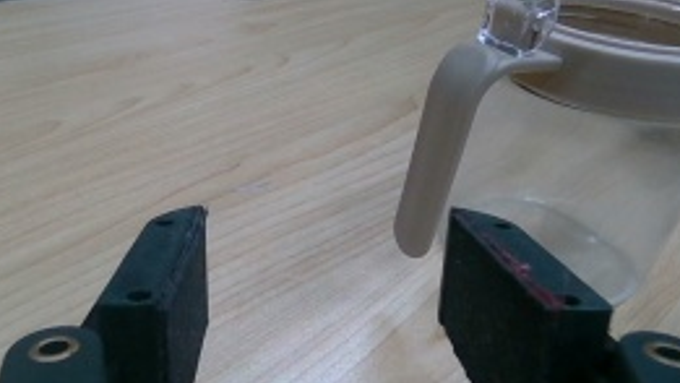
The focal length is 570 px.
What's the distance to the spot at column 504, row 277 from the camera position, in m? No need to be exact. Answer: About 0.08 m
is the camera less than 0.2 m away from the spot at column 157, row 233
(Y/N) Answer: Y
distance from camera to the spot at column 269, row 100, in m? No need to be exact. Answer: About 0.34 m
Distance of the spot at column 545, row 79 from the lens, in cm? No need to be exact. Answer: About 17 cm
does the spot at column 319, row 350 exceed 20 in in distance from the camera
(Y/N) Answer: N
